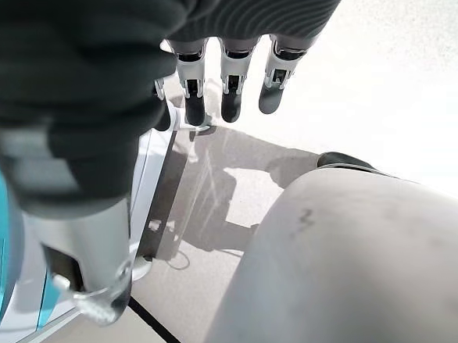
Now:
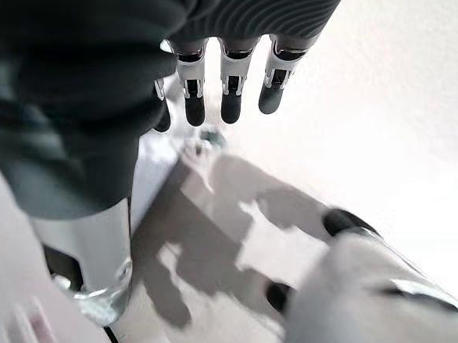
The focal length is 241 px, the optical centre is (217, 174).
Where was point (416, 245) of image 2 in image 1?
[418, 173]
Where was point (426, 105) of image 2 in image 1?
[397, 36]
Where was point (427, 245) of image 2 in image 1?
[428, 170]
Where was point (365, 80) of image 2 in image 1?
[333, 28]
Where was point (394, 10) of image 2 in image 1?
out of view
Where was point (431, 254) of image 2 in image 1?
[434, 177]
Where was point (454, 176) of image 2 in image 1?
[439, 98]
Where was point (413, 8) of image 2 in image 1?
out of view
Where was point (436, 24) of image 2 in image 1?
out of view
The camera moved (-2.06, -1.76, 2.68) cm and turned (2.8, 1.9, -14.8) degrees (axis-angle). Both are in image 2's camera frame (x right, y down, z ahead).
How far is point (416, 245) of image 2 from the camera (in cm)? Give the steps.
In image 1: (418, 173)
Lens distortion: small
Corrected for the turn = (418, 173) rotated by (-2.8, -1.9, 14.8) degrees = (398, 234)
Shift in x = 398 - 416 = -18 px
Pixels from centre = 398 - 217 = 181 px
Depth = (focal length · move right - pixels from centre · move ahead) / shift = (241 · (-2.06) - 181 · 2.68) / (-18) = (-496.46 - 485.08) / (-18) = -981.54 / (-18) = 54.5 cm
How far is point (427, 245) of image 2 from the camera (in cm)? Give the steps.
In image 1: (428, 170)
Lens distortion: small
Corrected for the turn = (428, 170) rotated by (-2.8, -1.9, 14.8) degrees = (408, 233)
Shift in x = 408 - 427 = -19 px
Pixels from centre = 408 - 217 = 191 px
Depth = (focal length · move right - pixels from centre · move ahead) / shift = (241 · (-2.06) - 191 · 2.68) / (-19) = (-496.46 - 511.88) / (-19) = -1008.34 / (-19) = 53.1 cm
